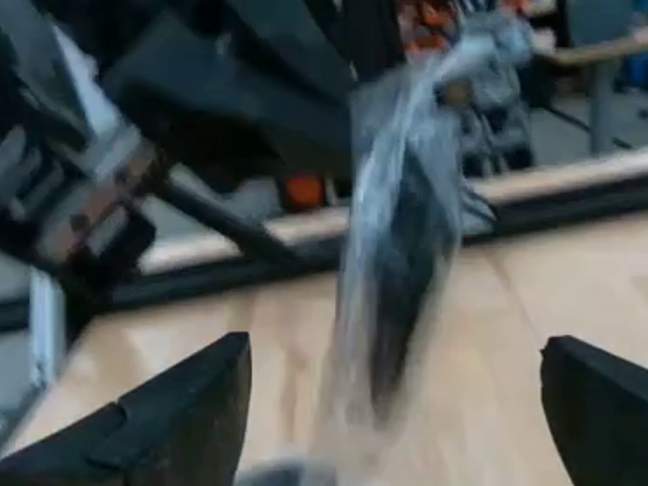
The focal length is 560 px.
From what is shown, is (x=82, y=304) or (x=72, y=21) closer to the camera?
(x=72, y=21)

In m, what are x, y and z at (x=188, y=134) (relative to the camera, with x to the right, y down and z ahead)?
(-0.041, -0.032, 0.170)

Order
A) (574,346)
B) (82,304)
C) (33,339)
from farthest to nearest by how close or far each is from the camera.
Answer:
(82,304), (33,339), (574,346)

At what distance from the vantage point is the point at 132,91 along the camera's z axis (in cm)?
15.5

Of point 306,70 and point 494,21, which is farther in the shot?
point 494,21

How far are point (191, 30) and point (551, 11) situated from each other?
220.4cm

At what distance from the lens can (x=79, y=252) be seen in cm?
18.4

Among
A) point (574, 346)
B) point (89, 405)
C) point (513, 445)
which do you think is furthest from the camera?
point (89, 405)

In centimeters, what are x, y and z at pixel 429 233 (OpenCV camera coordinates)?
(2.1, -0.2, 11.3)

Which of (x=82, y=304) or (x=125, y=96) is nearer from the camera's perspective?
(x=125, y=96)

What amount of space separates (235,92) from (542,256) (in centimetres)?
44.1

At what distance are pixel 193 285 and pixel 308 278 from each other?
0.396ft

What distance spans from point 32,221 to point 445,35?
2.11m

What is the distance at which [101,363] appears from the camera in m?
0.51

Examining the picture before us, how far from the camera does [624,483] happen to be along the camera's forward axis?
0.08m

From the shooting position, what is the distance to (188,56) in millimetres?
153

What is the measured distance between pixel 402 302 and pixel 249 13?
9.2 centimetres

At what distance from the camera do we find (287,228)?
67.7 centimetres

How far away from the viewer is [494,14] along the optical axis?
1978 mm

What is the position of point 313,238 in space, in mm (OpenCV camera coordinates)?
(-11, -4, 610)

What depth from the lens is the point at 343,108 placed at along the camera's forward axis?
0.458 feet

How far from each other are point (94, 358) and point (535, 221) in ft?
1.48

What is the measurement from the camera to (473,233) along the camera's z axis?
56.6cm
